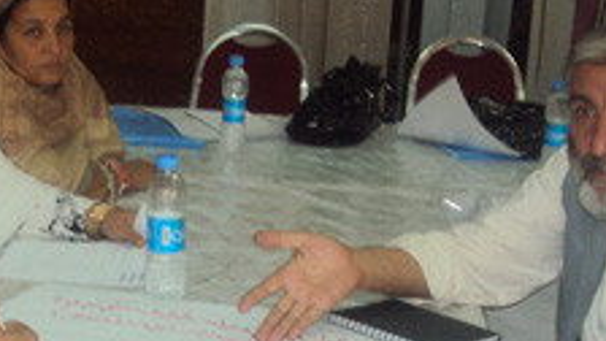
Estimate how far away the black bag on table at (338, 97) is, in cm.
398.4
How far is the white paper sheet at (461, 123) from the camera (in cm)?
399.8
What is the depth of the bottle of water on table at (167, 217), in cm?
257.8
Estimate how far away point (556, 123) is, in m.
3.916
